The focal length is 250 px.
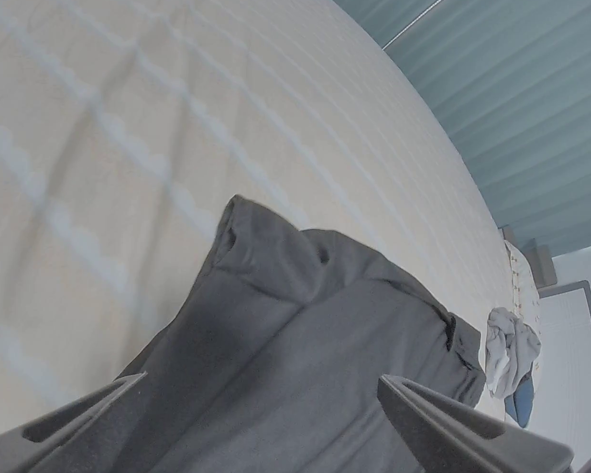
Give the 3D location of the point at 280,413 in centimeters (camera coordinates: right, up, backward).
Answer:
(-0.7, -12.9, -15.4)

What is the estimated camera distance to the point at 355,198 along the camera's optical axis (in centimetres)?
30.6

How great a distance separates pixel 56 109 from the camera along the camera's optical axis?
0.125 metres

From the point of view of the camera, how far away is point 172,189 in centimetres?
16.7

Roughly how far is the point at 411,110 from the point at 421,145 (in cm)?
17.9

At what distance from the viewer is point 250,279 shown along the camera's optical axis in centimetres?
17.4

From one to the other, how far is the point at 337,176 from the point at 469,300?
434 millimetres

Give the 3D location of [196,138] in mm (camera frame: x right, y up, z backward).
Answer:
(-82, 85, -194)

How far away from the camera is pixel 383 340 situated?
0.828 ft

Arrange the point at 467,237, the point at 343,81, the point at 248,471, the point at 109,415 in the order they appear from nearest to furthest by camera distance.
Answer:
1. the point at 109,415
2. the point at 248,471
3. the point at 343,81
4. the point at 467,237

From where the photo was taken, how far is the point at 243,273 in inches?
6.80

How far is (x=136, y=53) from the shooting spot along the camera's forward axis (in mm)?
183

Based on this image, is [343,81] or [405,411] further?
[343,81]

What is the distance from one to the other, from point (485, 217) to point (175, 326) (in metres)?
1.203

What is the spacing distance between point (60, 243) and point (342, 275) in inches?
9.06

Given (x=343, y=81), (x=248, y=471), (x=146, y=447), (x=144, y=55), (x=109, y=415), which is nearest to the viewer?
(x=109, y=415)

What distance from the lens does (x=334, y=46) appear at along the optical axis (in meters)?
0.519

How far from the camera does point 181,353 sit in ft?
0.430

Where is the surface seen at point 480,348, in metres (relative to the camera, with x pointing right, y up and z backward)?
(0.435, -0.243, -0.469)

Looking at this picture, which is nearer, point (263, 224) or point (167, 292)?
point (167, 292)

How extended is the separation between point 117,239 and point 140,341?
6.6 cm

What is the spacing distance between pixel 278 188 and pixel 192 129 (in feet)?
0.305

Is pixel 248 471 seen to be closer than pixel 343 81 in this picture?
Yes
